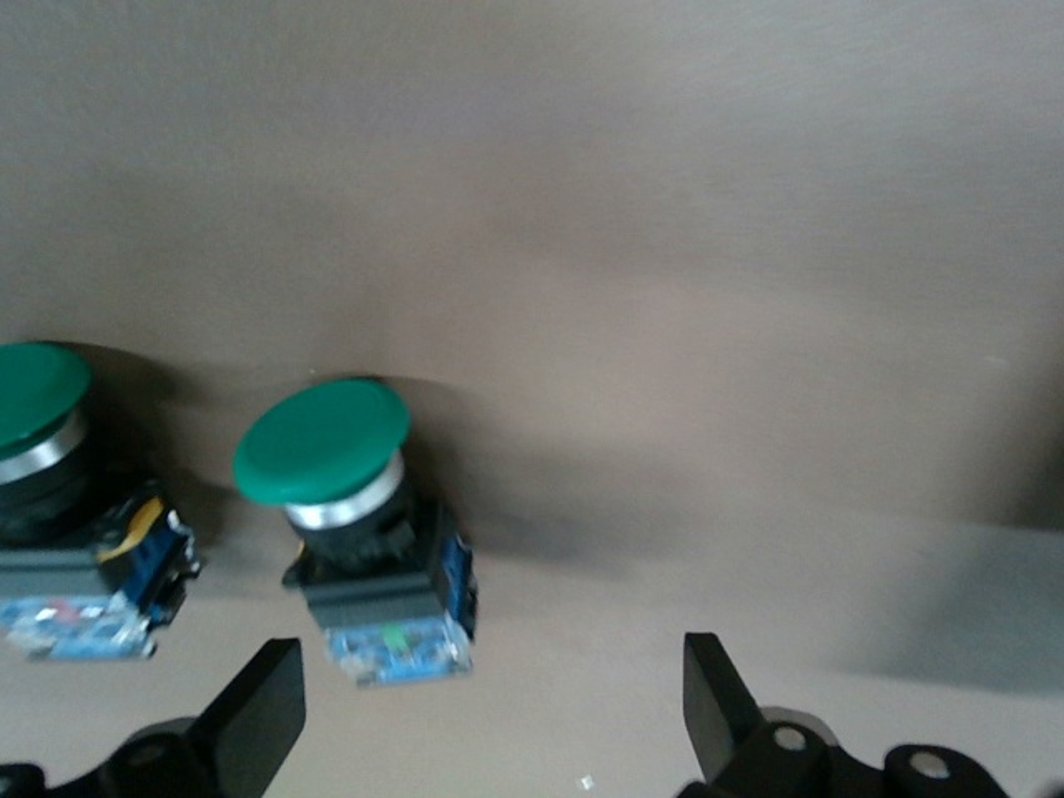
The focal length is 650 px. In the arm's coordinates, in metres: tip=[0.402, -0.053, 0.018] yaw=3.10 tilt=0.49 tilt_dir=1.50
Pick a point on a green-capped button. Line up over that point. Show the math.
Green-capped button: at (320, 444)
Going straight down, the gripper lands at: (502, 566)
Offset right in the picture: about -0.035 m
Offset up in the picture: about 0.061 m
Picture right, in the arm's axes = (cos(yaw), sin(yaw)) = (cos(3.10), sin(3.10)) = (-0.999, 0.042)
Picture up, in the arm's axes = (-sin(yaw), cos(yaw)) = (-0.042, -0.999)
Move = offset right * picture right + offset up * picture up = -0.035 * (-0.999, 0.042) + 0.061 * (-0.042, -0.999) = (0.032, -0.062) m
Goal = tip + move = (0.402, -0.053) + (0.032, -0.062) = (0.434, -0.115) m
Distance to move = sqrt(0.032^2 + (-0.062)^2) = 0.070 m
Lined up already (within 0.02 m)? 0.070 >= 0.02, so no
